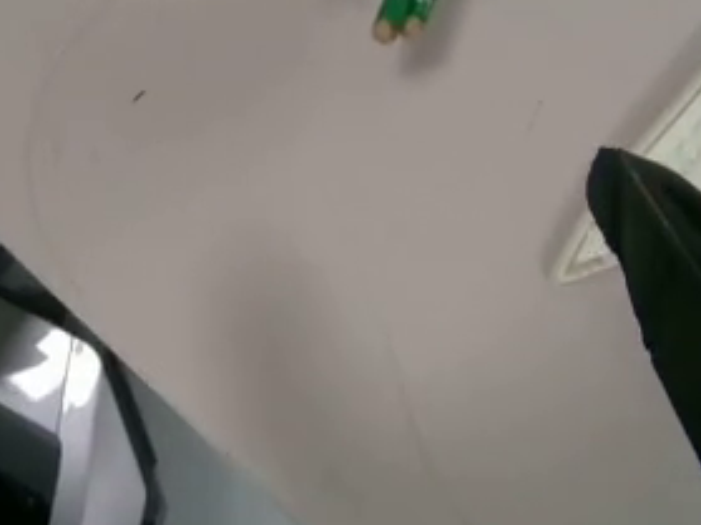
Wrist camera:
Q1. What's the distance to point (x=483, y=300) from the camera position? Give it in millimeters.
A1. 243 mm

Q2. What's the depth to point (x=363, y=194)? Give it in millimeters.
A2. 242 mm

Q3. Report the depth value at point (x=586, y=252). Give it in millimeters.
A3. 242 mm

Q4. Need depth of point (x=255, y=393) from the camera. Give it in millimeters.
A4. 233 mm

Q5. Can you tell how far point (x=247, y=229) is from the camera? Give it in millimeters.
A5. 238 mm

